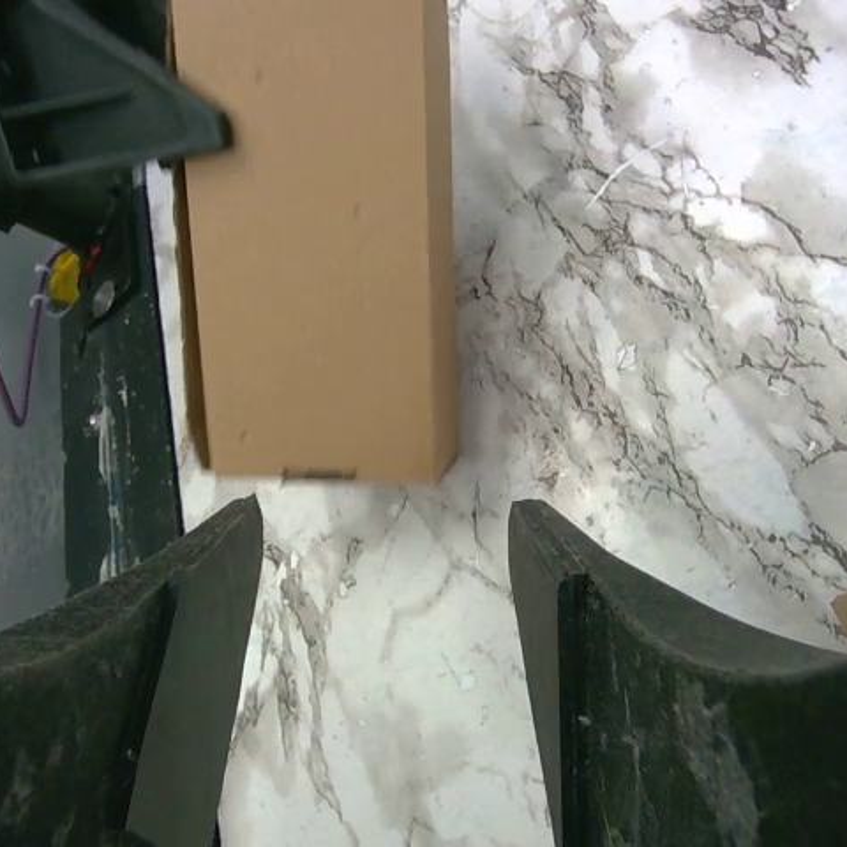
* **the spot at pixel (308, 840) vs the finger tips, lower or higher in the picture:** Lower.
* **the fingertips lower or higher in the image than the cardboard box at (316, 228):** Lower.
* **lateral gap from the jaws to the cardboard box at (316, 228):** 2.6 centimetres to the left.
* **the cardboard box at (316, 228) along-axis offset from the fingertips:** 13.0 centimetres.
